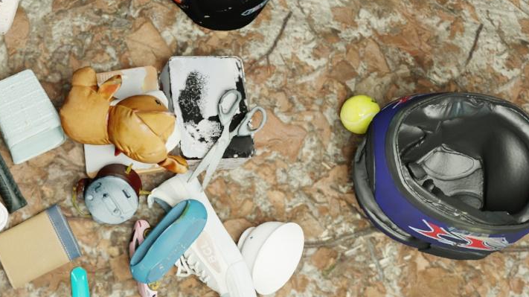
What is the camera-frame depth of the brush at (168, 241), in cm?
96.3
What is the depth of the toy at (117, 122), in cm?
98.6
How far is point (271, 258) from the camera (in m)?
1.016
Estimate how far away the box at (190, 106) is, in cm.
109.2
